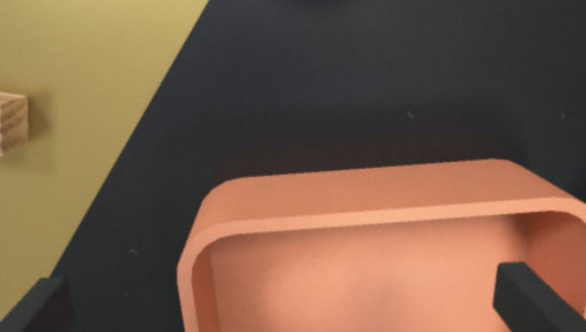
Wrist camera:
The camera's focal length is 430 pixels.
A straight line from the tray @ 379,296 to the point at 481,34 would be 0.125 m long.
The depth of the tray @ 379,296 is 0.210 m.
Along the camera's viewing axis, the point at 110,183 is 0.188 m out.
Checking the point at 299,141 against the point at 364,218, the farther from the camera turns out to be the point at 299,141.
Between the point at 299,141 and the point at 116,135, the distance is 0.079 m.
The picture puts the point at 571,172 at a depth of 0.197 m.
